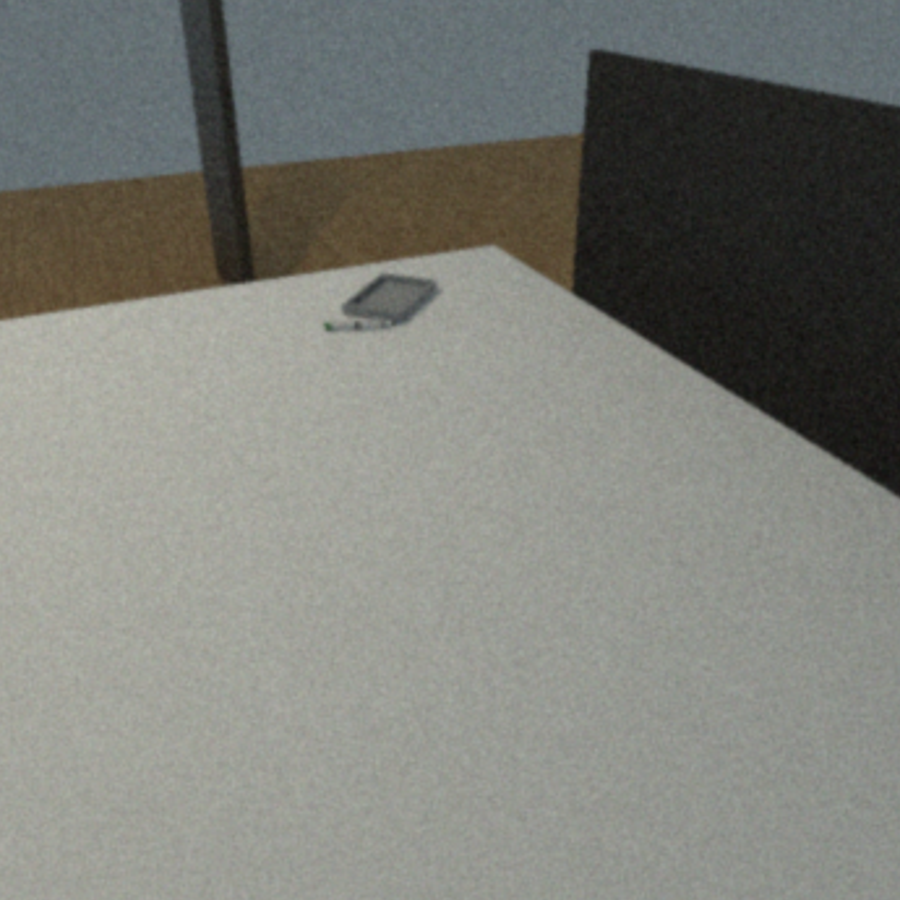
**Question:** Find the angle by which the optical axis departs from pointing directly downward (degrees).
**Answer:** Approximately 58°

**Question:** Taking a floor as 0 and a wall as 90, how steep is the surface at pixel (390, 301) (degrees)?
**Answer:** Approximately 3°

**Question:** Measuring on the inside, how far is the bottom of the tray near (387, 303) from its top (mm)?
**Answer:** Approximately 11 millimeters

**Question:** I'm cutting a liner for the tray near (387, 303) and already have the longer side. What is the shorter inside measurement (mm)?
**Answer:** Approximately 79 millimeters

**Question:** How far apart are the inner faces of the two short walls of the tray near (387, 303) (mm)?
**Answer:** Approximately 124 millimeters

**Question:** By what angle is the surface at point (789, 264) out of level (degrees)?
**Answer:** Approximately 90°

